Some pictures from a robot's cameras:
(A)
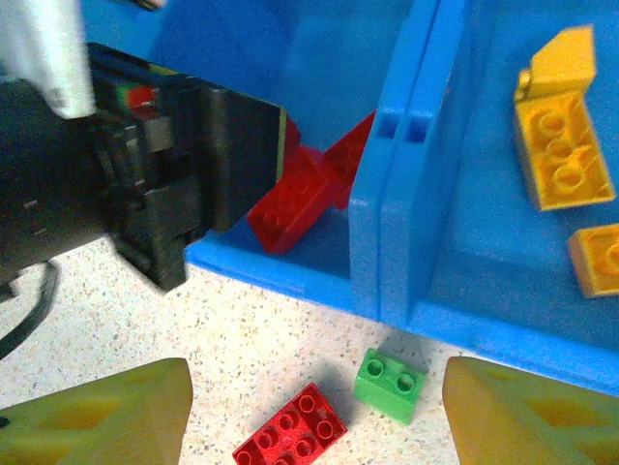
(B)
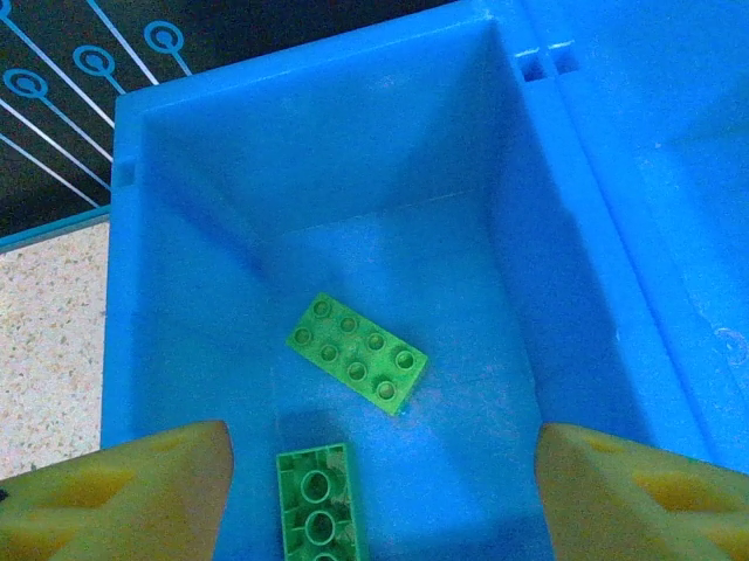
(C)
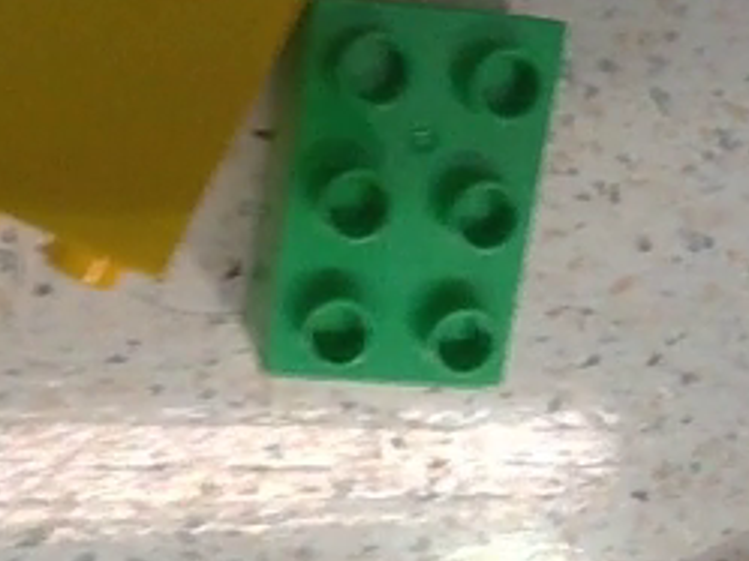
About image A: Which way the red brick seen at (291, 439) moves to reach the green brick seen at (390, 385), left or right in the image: right.
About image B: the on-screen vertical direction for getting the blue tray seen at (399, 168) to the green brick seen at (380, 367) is down
